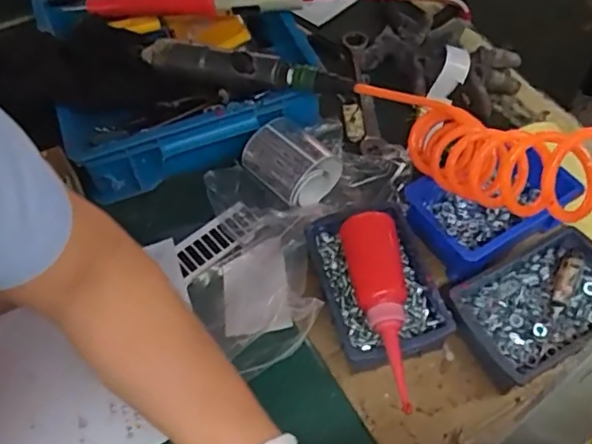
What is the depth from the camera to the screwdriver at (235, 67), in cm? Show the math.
Edges: (141, 55), (353, 88)
True span parallel to the image plane ≈ 21.6 cm
Apparent span = √((353 − 141)² + (88 − 55)²) = 215 px
Focal length ≈ 590 px
Distance from the camera = focal length × true span ÷ apparent span = 590 × 21.6 ÷ 215 = 59.3 cm
